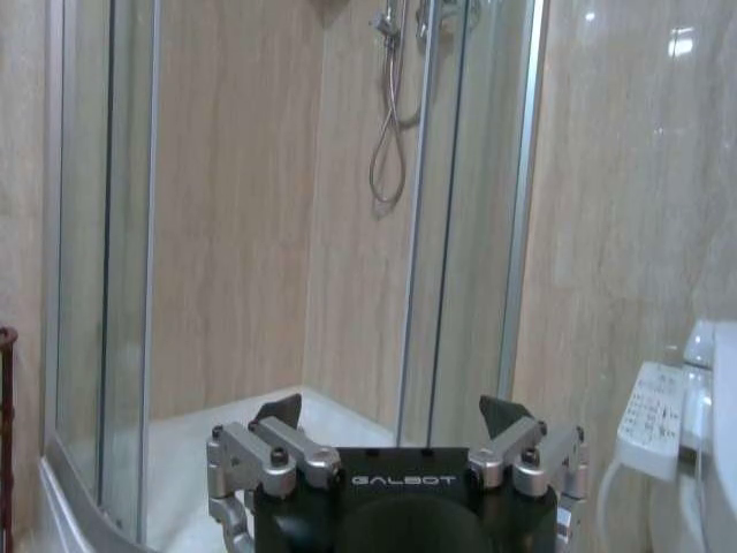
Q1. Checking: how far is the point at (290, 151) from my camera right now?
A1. 126.6 cm

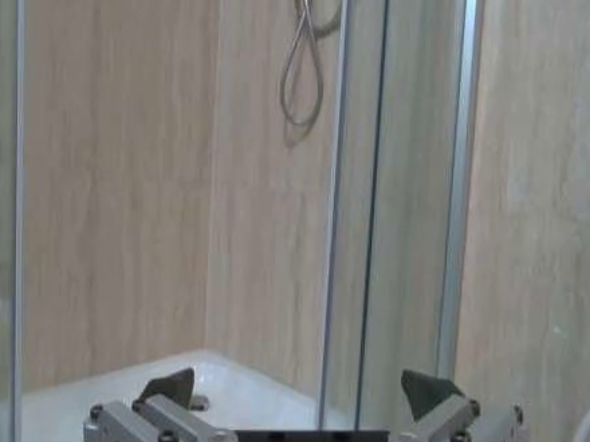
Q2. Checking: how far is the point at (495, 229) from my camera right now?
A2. 87.2 cm

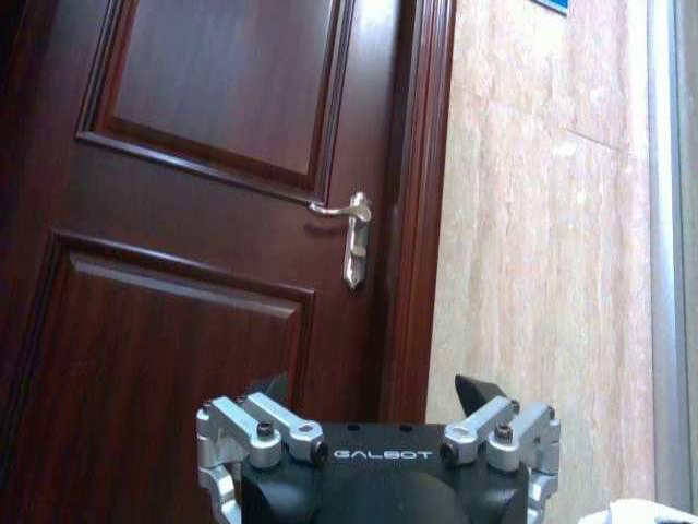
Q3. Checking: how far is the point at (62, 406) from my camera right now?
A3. 54.8 cm

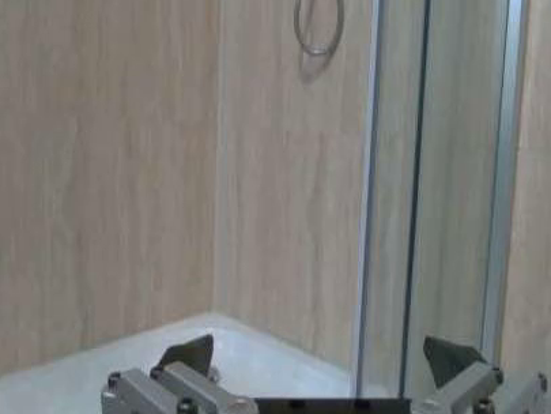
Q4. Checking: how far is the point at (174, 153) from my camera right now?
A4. 104.3 cm

